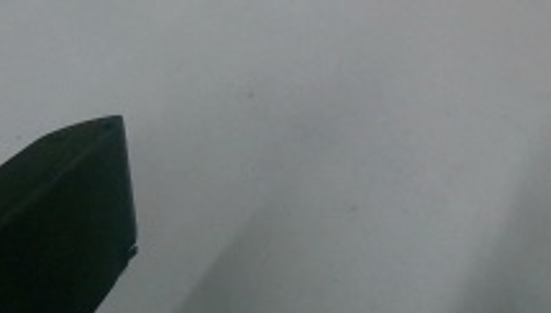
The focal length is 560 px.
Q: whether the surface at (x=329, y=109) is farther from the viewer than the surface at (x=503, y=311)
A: Yes
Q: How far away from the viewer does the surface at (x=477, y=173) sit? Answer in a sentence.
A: It's 0.132 metres away.
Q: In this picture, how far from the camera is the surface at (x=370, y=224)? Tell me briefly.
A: Close to 0.127 metres.
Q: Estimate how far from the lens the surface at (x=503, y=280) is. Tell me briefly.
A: 0.119 metres, roughly.
